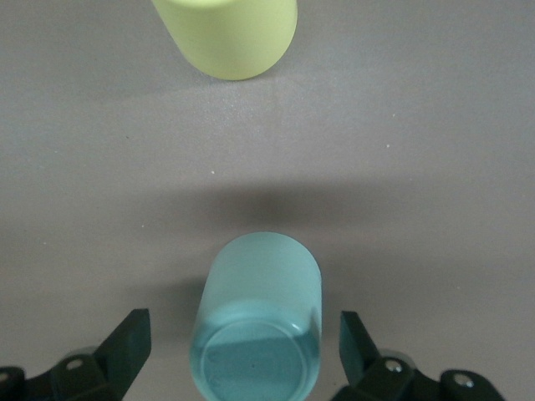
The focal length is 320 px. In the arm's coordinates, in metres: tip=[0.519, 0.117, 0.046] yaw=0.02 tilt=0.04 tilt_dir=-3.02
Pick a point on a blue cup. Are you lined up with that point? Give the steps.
Blue cup: at (255, 350)
Going straight down, the gripper lands at: (248, 319)
Error right in the image ~ 0.007 m
Error up in the image ~ 0.006 m (measured in the arm's xy plane; from this camera angle, the point appears below the landing spot)
Image right, in the arm's axes = (cos(yaw), sin(yaw)) = (cos(0.02), sin(0.02)) = (1.000, 0.020)
Image up, in the arm's axes = (-sin(yaw), cos(yaw)) = (-0.020, 1.000)
Move = error right * image right + error up * image up = 0.007 * (1.000, 0.020) + 0.006 * (-0.020, 1.000) = (0.007, 0.006) m
Target = tip + move = (0.519, 0.117) + (0.007, 0.006) = (0.526, 0.123) m
Length of the move = sqrt(0.007**2 + 0.006**2) = 0.009 m
Lined up (within 0.02 m)? 0.009 < 0.02, so yes
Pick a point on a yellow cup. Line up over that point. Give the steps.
Yellow cup: at (232, 39)
Going straight down, the gripper lands at: (248, 319)
Error right in the image ~ -0.003 m
Error up in the image ~ 0.135 m
Image right, in the arm's axes = (cos(yaw), sin(yaw)) = (cos(0.02), sin(0.02)) = (1.000, 0.020)
Image up, in the arm's axes = (-sin(yaw), cos(yaw)) = (-0.020, 1.000)
Move = error right * image right + error up * image up = -0.003 * (1.000, 0.020) + 0.135 * (-0.020, 1.000) = (-0.006, 0.135) m
Target = tip + move = (0.519, 0.117) + (-0.006, 0.135) = (0.513, 0.252) m
Length of the move = sqrt((-0.006)**2 + 0.135**2) = 0.135 m
Lined up to begin with (within 0.02 m)? 0.135 >= 0.02, so no
